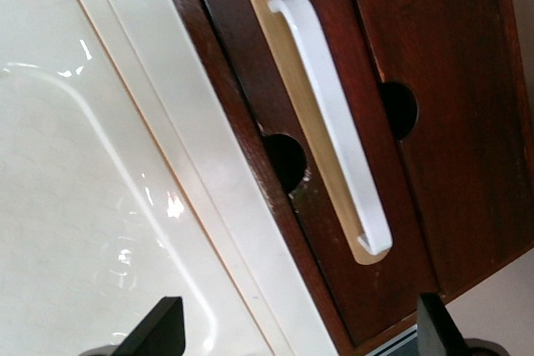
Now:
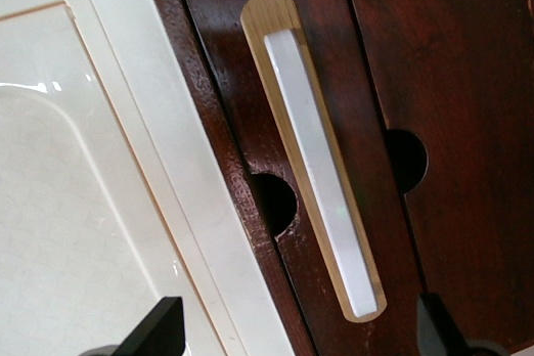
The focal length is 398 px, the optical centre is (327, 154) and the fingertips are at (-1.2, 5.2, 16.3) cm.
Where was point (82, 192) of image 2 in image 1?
[96, 171]
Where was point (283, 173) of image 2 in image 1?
[292, 132]
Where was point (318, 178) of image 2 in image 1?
[337, 128]
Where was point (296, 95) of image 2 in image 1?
[314, 52]
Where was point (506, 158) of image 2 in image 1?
[480, 101]
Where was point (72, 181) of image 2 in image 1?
[84, 161]
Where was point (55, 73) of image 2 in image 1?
[59, 48]
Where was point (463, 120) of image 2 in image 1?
[444, 69]
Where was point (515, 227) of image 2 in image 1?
[490, 162]
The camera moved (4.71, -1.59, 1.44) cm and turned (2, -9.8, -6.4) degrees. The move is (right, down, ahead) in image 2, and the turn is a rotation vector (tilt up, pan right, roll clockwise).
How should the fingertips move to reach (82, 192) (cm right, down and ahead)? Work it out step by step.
Match in image 1: (96, 171)
Lens distortion: small
With the camera's turn undone = (96, 171) rotated by (-2, 9.8, 6.4) degrees = (178, 163)
Parallax in x = 178 - 82 = 96 px
Pixels from centre = 178 - 327 = -149 px
Depth = (focal length * move right - pixels from centre * move ahead) / parallax = (398 * 4.71 - (-149) * 1.44) / 96 = (1874.58 - (-214.56)) / 96 = 2089.14 / 96 = 21.8 cm
Right of the camera = (x - centre x) * depth / focal length = (82 - 327) * 21.8 / 398 = -13.4 cm
Down from the camera = (y - centre y) * depth / focal length = (192 - 154) * 21.8 / 398 = 2.1 cm
From the fingertips = (right, down, depth) - fingertips = (-13.4, 2.1, 21.8) - (-1.2, 5.2, 16.3) = (-12.2, -3.1, 5.5) cm
Between the fingers? no
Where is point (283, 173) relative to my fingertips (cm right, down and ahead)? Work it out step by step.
Match in image 1: (292, 132)
Lens distortion: small
With the camera's turn undone = (292, 132) rotated by (-2, 9.8, 6.4) degrees = (362, 146)
Parallax in x = 362 - 283 = 79 px
Pixels from centre = 362 - 327 = 35 px
Depth = (focal length * move right - pixels from centre * move ahead) / parallax = (398 * 4.71 - 35 * 1.44) / 79 = (1874.58 - 50.4) / 79 = 1824.18 / 79 = 23.1 cm
Right of the camera = (x - centre x) * depth / focal length = (283 - 327) * 23.1 / 398 = -2.6 cm
Down from the camera = (y - centre y) * depth / focal length = (173 - 154) * 23.1 / 398 = 1.1 cm
From the fingertips = (right, down, depth) - fingertips = (-2.6, 1.1, 23.1) - (-1.2, 5.2, 16.3) = (-1.4, -4.1, 6.8) cm
Between the fingers? no
